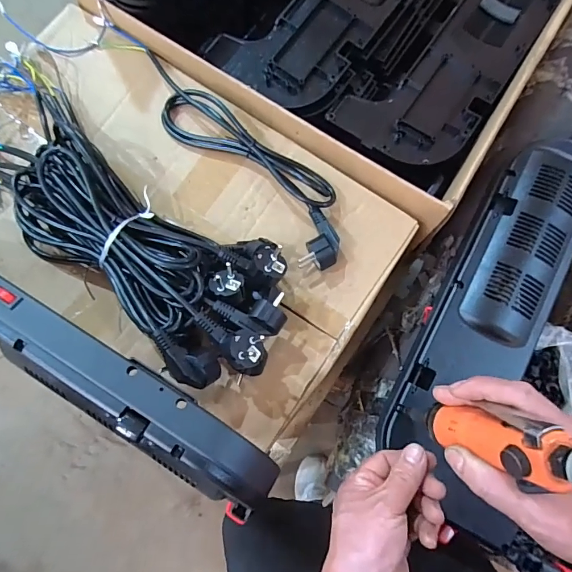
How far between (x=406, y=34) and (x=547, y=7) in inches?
8.11

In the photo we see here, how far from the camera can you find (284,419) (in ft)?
1.431

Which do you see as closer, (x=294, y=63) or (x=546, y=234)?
(x=546, y=234)

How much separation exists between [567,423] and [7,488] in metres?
1.528

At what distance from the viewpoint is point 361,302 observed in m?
0.465

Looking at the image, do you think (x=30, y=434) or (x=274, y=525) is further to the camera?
(x=30, y=434)

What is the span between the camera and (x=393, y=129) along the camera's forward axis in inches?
21.35

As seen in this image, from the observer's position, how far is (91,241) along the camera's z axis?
446 millimetres

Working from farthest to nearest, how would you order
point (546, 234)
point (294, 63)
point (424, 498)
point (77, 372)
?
point (294, 63) → point (546, 234) → point (424, 498) → point (77, 372)

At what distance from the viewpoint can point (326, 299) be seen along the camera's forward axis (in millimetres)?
472

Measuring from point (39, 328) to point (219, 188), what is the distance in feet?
0.836

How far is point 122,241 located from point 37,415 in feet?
3.819

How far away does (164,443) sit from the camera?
0.333 meters

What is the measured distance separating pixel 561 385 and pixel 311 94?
0.495 m

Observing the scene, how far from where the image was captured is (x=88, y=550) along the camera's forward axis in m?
1.233

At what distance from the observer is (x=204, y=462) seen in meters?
0.339

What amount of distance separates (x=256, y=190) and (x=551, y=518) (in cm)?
41.2

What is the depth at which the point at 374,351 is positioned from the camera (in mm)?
575

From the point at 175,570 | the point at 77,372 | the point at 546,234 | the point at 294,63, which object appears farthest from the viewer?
the point at 175,570

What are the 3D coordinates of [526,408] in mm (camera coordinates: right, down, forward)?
(168, 86, 289)

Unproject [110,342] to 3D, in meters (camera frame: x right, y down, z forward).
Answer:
(-0.189, 0.061, 0.447)

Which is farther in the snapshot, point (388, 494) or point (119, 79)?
point (119, 79)

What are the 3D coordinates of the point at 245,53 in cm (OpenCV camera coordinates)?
(-5.3, -30.4, 54.1)
